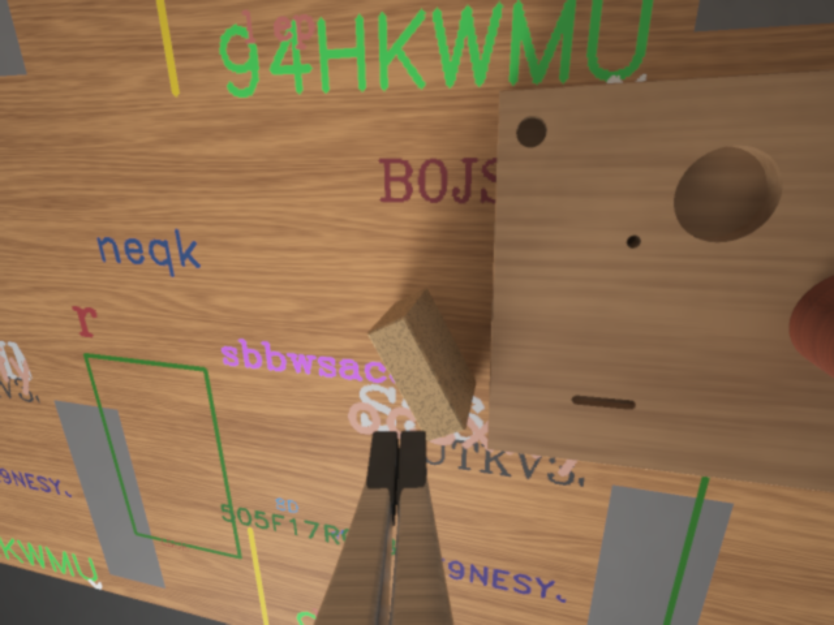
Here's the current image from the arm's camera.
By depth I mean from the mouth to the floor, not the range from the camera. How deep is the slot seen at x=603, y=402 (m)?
0.004
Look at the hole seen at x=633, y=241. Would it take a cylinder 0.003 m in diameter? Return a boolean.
True
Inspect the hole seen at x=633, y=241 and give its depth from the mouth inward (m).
0.008
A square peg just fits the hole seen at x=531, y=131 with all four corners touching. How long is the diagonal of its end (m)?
0.010
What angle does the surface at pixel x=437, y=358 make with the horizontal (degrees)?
90
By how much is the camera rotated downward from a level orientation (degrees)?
66
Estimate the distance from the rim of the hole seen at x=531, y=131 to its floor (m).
0.008
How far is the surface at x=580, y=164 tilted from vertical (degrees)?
90
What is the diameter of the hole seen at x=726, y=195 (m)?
0.031
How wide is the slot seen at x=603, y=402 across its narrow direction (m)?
0.004
